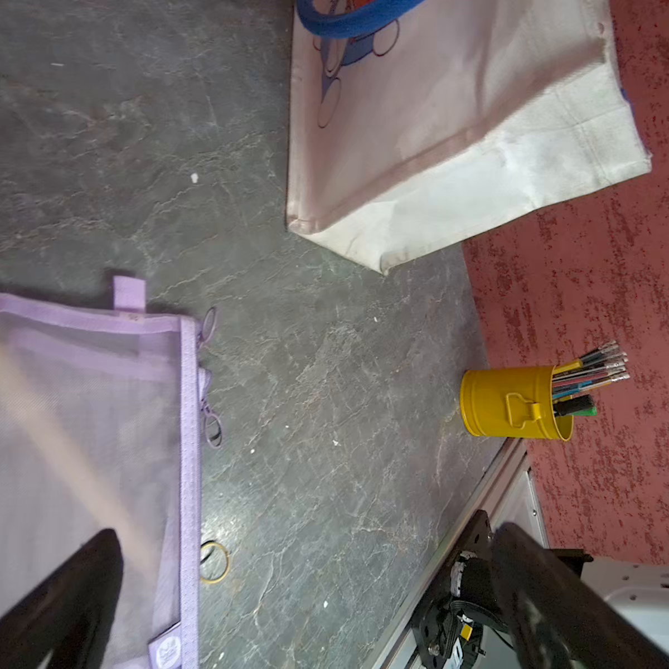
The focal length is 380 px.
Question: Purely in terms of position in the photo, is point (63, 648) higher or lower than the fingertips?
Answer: lower

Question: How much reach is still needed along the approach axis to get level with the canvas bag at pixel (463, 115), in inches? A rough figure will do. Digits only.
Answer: 8

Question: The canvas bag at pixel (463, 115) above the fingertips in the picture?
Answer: yes

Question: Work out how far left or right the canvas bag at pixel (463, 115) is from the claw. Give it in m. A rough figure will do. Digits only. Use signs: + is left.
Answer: -0.10

